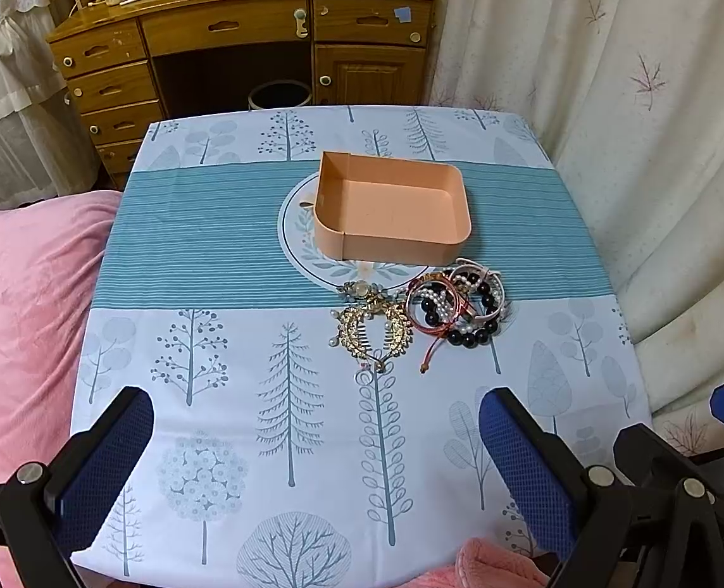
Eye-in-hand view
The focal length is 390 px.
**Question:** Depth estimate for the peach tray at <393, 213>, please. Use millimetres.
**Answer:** 479

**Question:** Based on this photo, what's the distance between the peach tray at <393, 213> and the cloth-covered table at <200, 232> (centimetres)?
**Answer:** 24.1

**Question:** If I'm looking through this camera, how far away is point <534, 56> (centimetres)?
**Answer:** 58.8

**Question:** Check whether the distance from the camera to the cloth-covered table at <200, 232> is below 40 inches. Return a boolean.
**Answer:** True

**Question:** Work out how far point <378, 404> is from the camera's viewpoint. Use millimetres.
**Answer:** 363

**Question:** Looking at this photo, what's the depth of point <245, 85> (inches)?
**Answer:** 53.8

